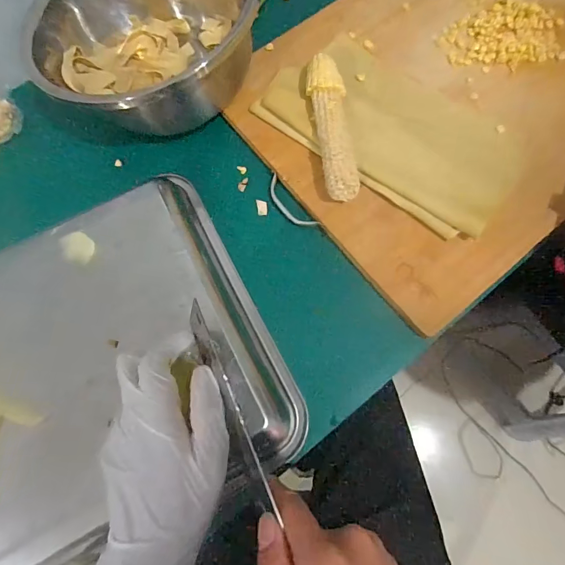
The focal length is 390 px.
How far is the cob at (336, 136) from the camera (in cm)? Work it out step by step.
Edge pixels: (318, 53), (349, 201)
Actual size ~ 17.3 cm
Size in the image = sqrt((349 - 318)**2 + (201 - 53)**2) = 151 px
Depth = focal length * actual size / size in the image = 390 * 17.3 / 151 = 44.7 cm
